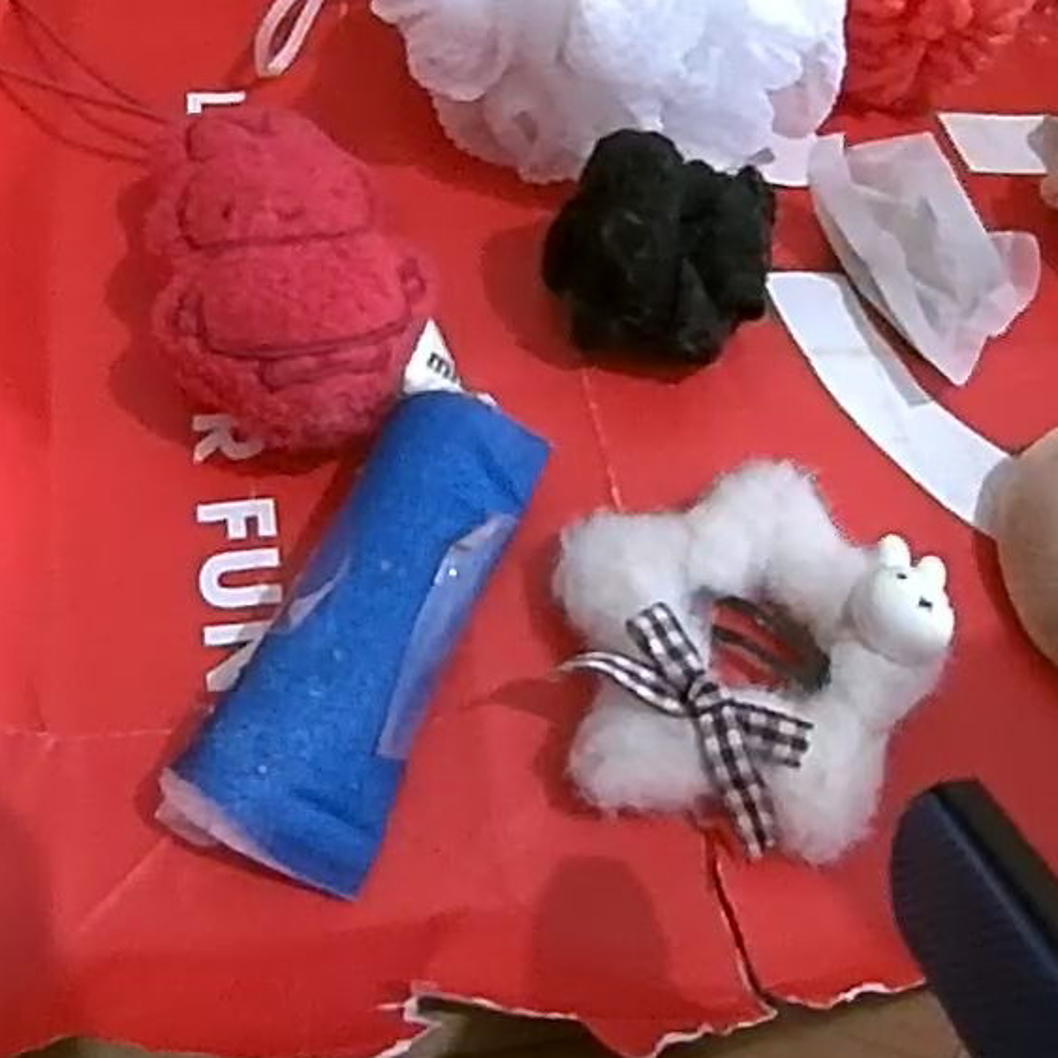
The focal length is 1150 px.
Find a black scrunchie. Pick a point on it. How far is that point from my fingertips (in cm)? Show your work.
Where the fingertips would meet: at (412, 762), depth ≈ 13.1 cm
Black scrunchie: at (654, 248), depth ≈ 18.2 cm
Forward = object depth - fingertip depth = 18.2 - 13.1 = 5.1 cm
Right of the fingertips ≈ 3.9 cm
Down from the fingertips ≈ -6.9 cm
Total distance = sqrt(forward^2 + right^2 + down^2) = sqrt(5.1^2 + 3.9^2 + (-6.9)^2) = 9.4 cm
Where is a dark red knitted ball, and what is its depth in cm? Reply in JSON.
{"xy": [269, 284], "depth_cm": 17.4}
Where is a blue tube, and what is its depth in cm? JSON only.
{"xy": [356, 641], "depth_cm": 15.5}
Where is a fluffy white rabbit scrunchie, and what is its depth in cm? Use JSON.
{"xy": [722, 683], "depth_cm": 16.3}
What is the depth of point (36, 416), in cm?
18.9
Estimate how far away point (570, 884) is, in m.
0.154
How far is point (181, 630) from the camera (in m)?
0.173
